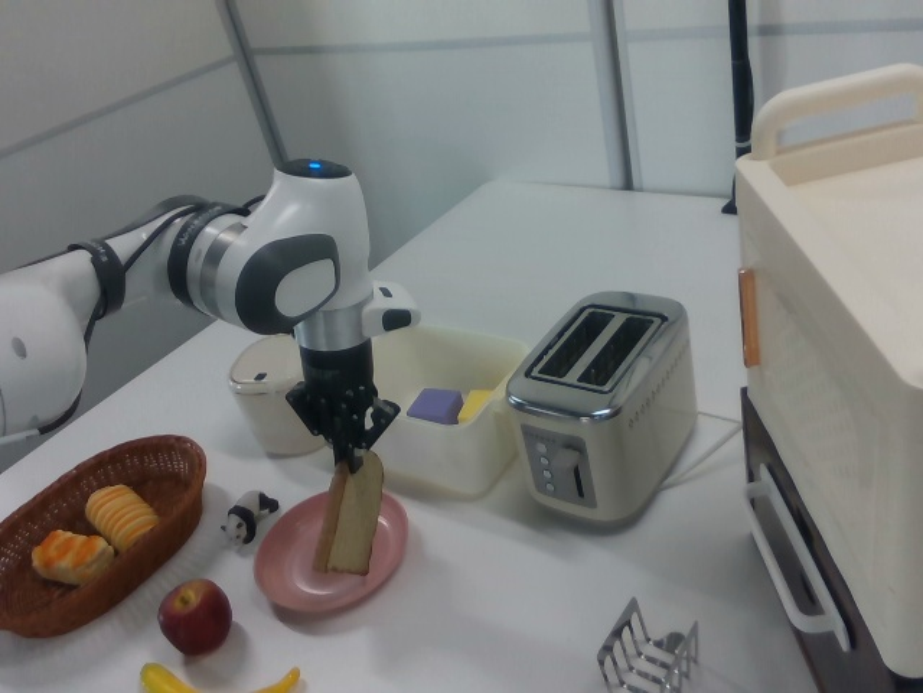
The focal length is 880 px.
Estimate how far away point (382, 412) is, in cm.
93.2
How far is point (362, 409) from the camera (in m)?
0.933
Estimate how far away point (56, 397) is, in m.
0.604
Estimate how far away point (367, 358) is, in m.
0.908
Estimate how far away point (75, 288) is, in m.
0.712
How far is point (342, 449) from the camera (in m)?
0.994
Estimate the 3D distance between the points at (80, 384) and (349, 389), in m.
0.323
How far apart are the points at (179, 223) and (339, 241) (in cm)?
14.4
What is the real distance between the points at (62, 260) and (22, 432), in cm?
17.3
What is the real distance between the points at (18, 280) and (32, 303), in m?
0.040
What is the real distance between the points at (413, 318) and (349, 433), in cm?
15.6
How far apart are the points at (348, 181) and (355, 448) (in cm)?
31.6
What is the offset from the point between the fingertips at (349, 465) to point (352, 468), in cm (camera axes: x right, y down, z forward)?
0.5, 0.1, -1.6
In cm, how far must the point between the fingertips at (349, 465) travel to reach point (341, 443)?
3.2
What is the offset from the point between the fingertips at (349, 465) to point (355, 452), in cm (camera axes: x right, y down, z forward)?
1.0, -1.8, -2.6
